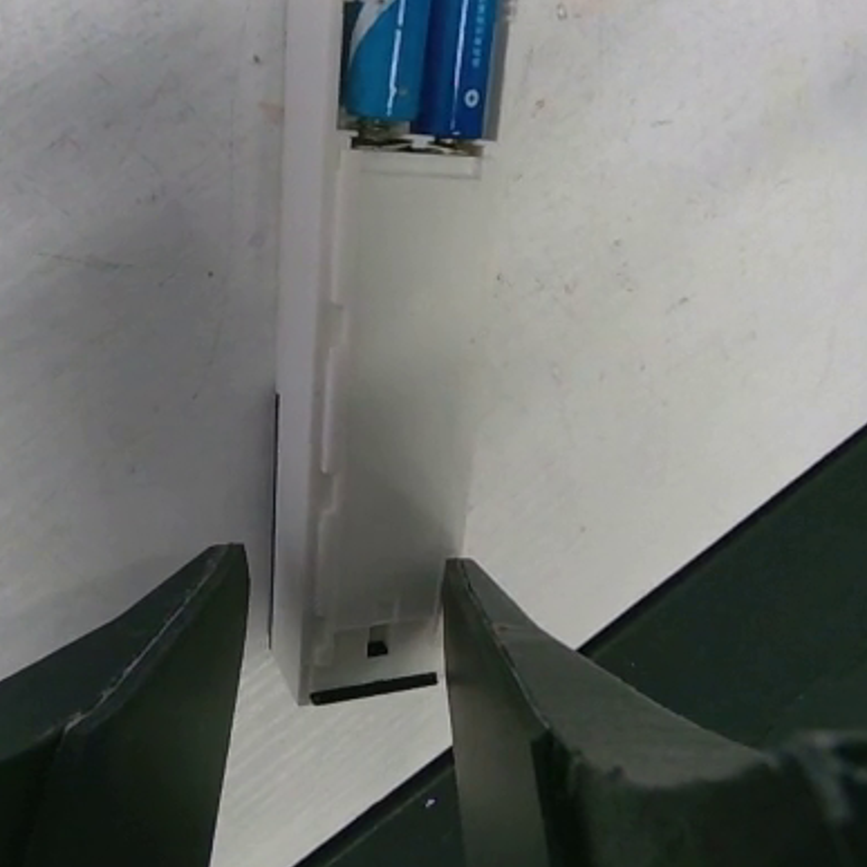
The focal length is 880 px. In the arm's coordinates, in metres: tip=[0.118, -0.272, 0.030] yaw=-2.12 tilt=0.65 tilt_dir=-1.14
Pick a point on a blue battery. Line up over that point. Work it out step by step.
Blue battery: at (402, 7)
Where the gripper would land: (339, 573)
Error right in the image: about 0.007 m
Error up in the image: about 0.085 m
Image right, in the arm's axes = (cos(yaw), sin(yaw)) = (cos(-2.12), sin(-2.12)) = (-0.522, -0.853)
Image up, in the arm's axes = (-sin(yaw), cos(yaw)) = (0.853, -0.522)
Move = error right * image right + error up * image up = 0.007 * (-0.522, -0.853) + 0.085 * (0.853, -0.522) = (0.069, -0.050) m
New position = tip + move = (0.118, -0.272) + (0.069, -0.050) = (0.187, -0.322) m
Distance to move = sqrt(0.069^2 + (-0.050)^2) = 0.085 m
Lined up before the move (within 0.02 m)? 0.085 >= 0.02, so no
